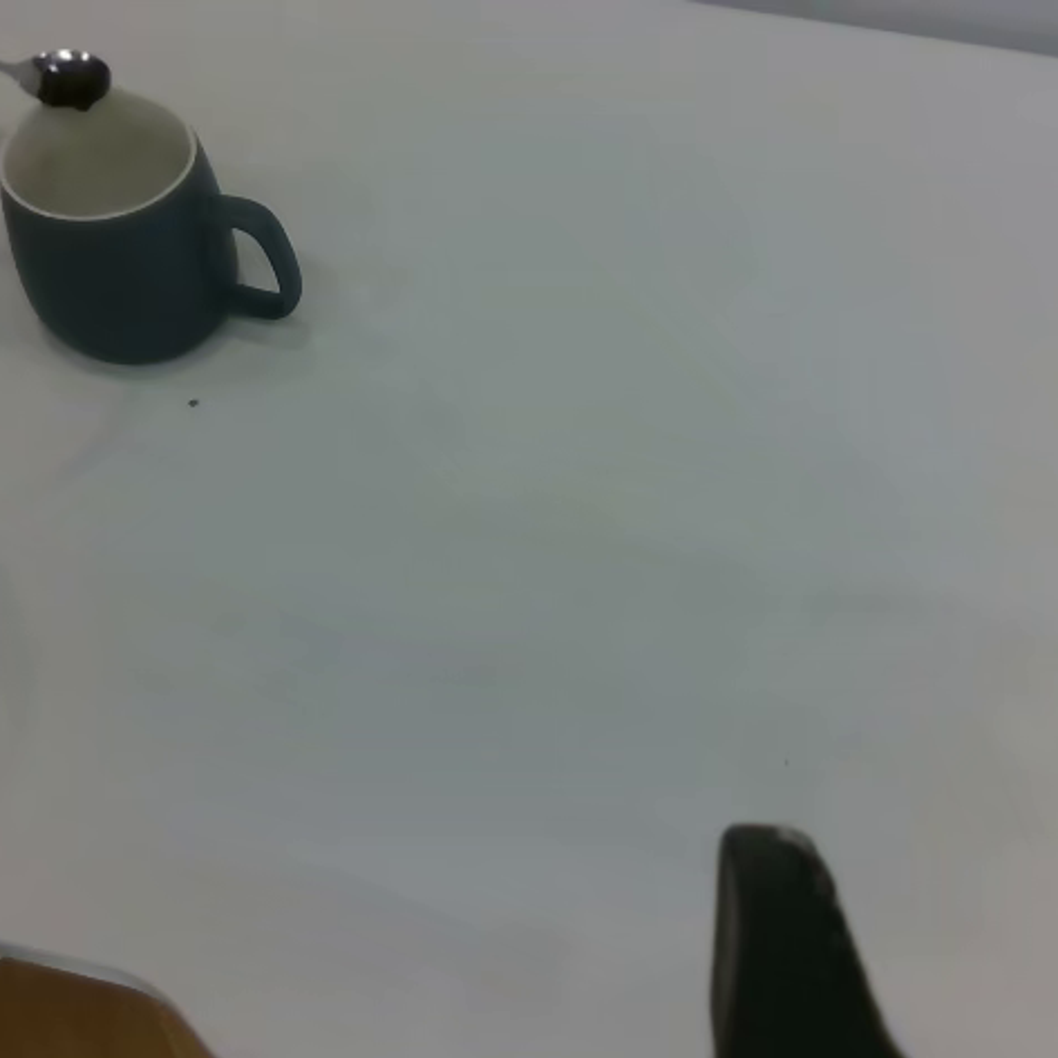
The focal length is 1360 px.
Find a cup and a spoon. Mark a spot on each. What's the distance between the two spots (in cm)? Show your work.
Cup: pixel (119, 218), depth ≈ 52.8 cm
Spoon: pixel (65, 77), depth ≈ 54.9 cm
Difference in the image plane ≈ 6.7 cm
Depth difference = 54.9 − 52.8 = 2.1 cm
Distance = √(difference in the image plane² + depth difference²) = √(6.7² + 2.1²) = 7.0 cm
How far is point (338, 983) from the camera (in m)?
0.455
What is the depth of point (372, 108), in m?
0.678
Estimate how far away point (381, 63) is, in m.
0.695
